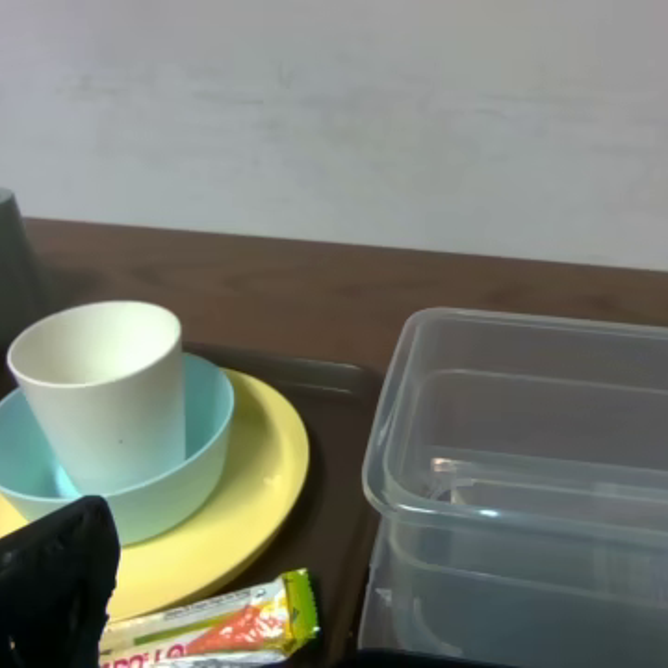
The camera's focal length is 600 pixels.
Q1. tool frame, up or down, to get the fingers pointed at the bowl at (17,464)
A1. For pointing at the bowl at (17,464), the required vertical shift in gripper coordinates is down.

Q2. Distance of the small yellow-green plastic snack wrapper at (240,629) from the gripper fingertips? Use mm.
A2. Around 180 mm to the small yellow-green plastic snack wrapper at (240,629).

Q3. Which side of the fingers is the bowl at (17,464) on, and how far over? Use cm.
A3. Looks like 18.8 cm to the left.

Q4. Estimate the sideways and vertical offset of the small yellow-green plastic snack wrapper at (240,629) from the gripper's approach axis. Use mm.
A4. The alignment correction needed for the small yellow-green plastic snack wrapper at (240,629) in gripper coordinates is 67 mm to the left and 137 mm down.

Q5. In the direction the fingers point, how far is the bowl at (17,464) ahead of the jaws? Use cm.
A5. 16.1 cm or so.

